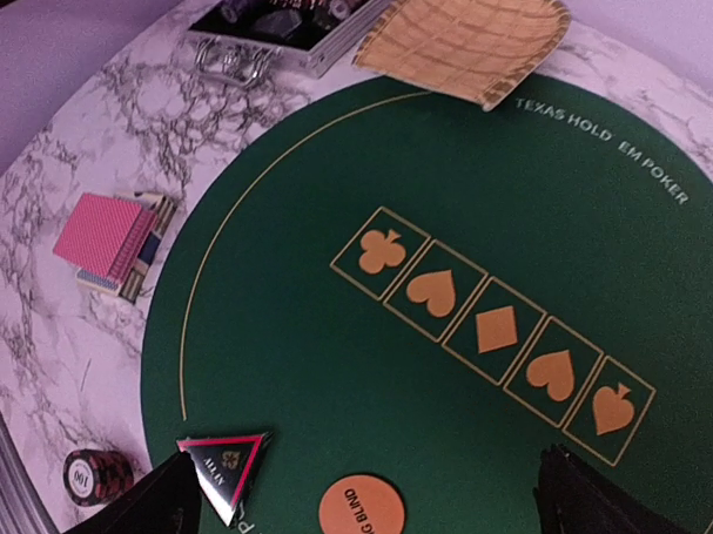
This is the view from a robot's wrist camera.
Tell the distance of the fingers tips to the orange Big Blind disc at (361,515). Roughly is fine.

Approx. 140mm

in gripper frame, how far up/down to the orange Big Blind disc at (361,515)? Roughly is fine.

Down: 126mm

